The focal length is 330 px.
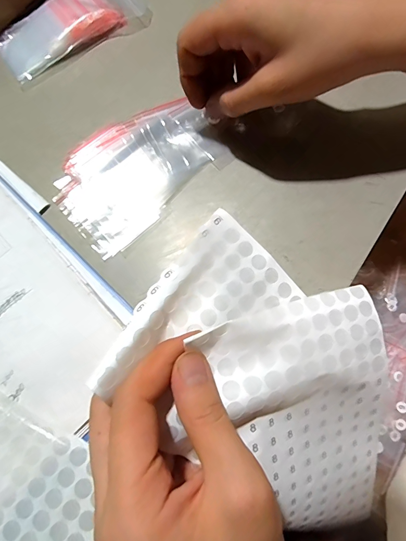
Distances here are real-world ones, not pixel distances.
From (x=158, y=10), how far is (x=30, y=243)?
0.866 ft

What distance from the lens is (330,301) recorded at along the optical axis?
0.197 meters

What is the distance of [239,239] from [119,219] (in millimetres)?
100

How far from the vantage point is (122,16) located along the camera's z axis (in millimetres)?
311

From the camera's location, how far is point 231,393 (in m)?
0.180

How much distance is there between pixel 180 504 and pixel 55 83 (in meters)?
0.336

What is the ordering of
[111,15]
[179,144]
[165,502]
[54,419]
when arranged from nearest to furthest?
[165,502]
[54,419]
[179,144]
[111,15]

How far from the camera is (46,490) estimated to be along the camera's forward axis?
0.200m

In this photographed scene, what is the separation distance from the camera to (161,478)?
0.143 m

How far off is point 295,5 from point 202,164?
0.392 feet

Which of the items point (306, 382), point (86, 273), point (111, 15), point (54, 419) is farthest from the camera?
point (111, 15)

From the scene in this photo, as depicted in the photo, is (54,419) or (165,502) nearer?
(165,502)

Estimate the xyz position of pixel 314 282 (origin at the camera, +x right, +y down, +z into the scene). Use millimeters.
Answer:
(77, 8, 223)

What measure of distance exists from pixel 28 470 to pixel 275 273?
18.7 centimetres

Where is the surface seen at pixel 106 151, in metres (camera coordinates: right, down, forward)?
(-0.078, -0.098, 0.265)

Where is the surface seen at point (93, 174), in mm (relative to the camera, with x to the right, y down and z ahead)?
(-86, -77, 261)

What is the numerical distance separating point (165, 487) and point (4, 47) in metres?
0.391

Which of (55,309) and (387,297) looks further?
(387,297)

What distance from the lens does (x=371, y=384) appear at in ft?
0.670

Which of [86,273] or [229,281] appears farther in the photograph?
[86,273]

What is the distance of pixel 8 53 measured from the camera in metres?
0.310

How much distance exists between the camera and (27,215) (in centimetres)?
25.3

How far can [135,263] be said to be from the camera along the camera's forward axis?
0.244 meters
